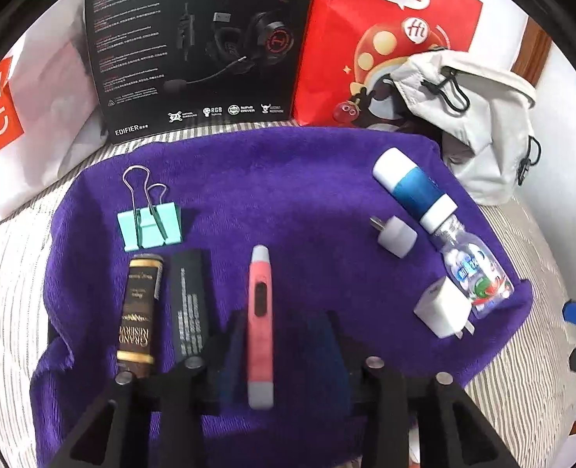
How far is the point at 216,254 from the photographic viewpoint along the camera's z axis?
0.143 m

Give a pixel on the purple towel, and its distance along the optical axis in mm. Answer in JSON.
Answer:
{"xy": [288, 189], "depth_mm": 183}

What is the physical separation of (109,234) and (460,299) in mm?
240

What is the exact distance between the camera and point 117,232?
0.453 ft

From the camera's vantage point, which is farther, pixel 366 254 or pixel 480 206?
pixel 480 206

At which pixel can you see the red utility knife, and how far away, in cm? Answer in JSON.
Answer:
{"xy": [259, 321], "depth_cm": 10.9}

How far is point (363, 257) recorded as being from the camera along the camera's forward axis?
0.157 m

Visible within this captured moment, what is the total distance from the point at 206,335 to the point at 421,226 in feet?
0.584

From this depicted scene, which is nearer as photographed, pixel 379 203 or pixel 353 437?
pixel 353 437

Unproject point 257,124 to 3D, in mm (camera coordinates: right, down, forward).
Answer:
(-34, -124, 249)

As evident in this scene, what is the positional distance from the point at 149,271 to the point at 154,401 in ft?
0.263

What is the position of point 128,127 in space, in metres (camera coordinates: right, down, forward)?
(-0.169, -0.119, 0.196)

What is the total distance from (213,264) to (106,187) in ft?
0.345

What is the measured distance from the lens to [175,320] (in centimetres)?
10.7

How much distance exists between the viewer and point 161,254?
13.6 centimetres

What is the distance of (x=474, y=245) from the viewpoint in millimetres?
139

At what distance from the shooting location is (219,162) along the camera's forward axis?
171 mm

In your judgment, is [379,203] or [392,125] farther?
[392,125]

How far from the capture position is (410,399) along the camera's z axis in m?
0.058
